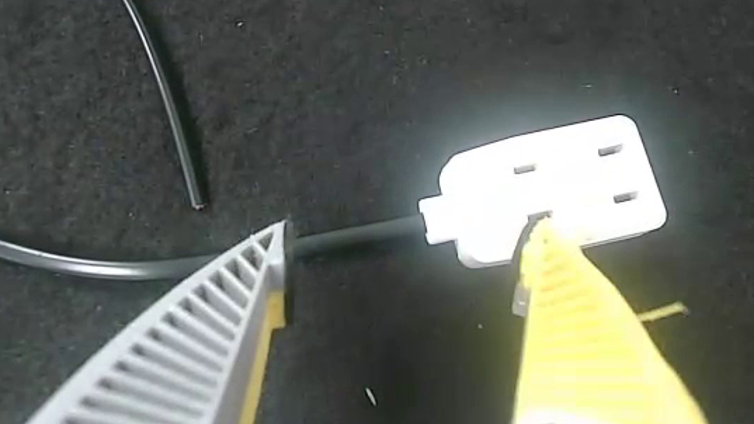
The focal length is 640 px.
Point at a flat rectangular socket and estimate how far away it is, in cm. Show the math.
Position in the image: (548, 190)
Endpoints: (423, 217), (651, 170)
Span in the image = sqrt((651 - 423)^2 + (217 - 170)^2) = 233 px
Real span: about 5.6 cm
Depth = focal length * real span / span in the image = 640 * 5.6 / 233 = 15.4 cm
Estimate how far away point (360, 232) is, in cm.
16.1
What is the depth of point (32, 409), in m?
0.145
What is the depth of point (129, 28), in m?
0.176
